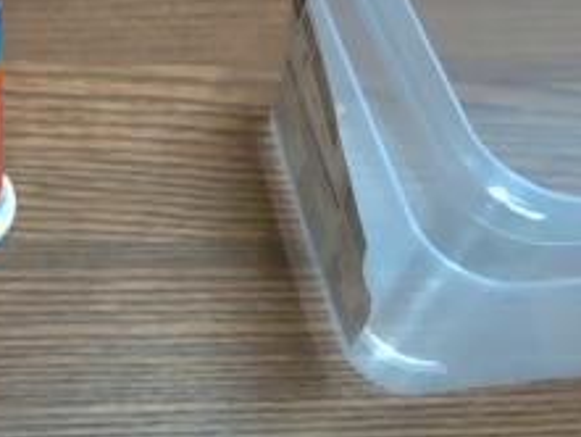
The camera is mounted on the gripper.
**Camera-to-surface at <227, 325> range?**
9.5 in

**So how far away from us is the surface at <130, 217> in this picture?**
10.0 in

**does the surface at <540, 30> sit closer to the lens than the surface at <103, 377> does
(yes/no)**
no

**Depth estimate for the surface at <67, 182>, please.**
10.0 in

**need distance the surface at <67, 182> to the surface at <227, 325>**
2.6 in

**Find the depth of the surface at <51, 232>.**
9.6 in

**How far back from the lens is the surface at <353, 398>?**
9.3 in

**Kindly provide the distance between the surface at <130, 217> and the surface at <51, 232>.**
0.9 in

